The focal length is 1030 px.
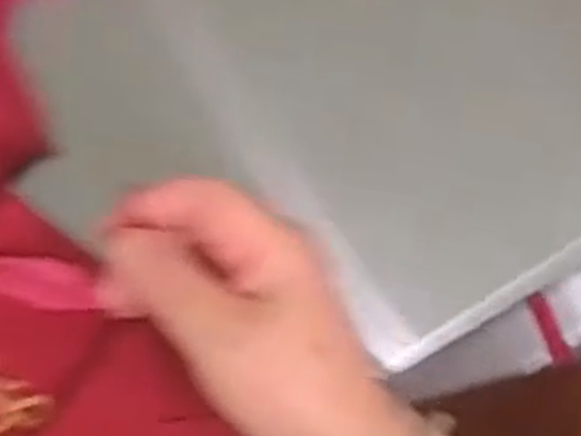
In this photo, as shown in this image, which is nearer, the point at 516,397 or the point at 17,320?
the point at 17,320

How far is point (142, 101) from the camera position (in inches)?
22.08

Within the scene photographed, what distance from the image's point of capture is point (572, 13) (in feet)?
2.076

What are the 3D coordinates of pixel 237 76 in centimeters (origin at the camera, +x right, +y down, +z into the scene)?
(-2.9, -7.8, 59.0)

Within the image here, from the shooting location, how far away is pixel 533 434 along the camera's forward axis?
2.041 ft

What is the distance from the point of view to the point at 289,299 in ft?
1.152

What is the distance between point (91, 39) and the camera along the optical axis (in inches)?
20.90

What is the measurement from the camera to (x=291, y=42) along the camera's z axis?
0.599 m

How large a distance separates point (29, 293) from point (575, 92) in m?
0.387

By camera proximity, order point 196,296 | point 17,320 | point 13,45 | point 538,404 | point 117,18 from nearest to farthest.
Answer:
point 196,296
point 17,320
point 13,45
point 117,18
point 538,404

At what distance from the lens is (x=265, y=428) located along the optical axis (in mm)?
349

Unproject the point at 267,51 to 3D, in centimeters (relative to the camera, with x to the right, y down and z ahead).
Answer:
(-1.3, -9.4, 59.5)

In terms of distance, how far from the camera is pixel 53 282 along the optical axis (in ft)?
1.351

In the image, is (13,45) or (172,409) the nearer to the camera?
(172,409)

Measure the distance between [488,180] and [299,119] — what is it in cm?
13.4

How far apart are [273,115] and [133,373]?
0.244m

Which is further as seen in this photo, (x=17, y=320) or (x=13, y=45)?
(x=13, y=45)

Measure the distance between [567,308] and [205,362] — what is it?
0.745m

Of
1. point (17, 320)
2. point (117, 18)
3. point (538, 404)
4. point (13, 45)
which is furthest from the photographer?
point (538, 404)

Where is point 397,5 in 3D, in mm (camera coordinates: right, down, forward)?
(63, -123, 612)

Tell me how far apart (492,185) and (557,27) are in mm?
104

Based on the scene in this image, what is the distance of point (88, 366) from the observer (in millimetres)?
399

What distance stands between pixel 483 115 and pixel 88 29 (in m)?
0.253
